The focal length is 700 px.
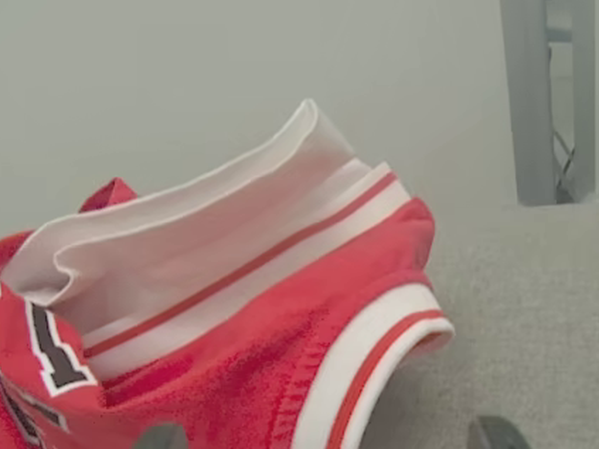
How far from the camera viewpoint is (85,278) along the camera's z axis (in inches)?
8.47

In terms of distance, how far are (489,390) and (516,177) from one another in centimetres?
46.4

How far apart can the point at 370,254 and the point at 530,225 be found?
15.9 centimetres

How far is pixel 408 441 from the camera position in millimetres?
216

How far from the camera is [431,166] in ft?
2.25

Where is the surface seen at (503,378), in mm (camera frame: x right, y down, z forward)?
(70, 53, 234)

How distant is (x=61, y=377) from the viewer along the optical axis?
0.572 ft

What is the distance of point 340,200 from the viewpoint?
0.23 m

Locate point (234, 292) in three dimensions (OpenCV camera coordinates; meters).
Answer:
(-0.021, 0.022, 0.222)

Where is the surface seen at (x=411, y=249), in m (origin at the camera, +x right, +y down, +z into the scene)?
(0.035, 0.008, 0.220)

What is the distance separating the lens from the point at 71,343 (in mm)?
191

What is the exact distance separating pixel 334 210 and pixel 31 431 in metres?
0.11

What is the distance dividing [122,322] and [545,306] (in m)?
0.16

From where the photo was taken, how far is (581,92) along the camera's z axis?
614 millimetres

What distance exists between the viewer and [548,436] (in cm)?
20.4

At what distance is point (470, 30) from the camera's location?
0.62 metres

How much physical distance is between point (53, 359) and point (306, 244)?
0.09 meters
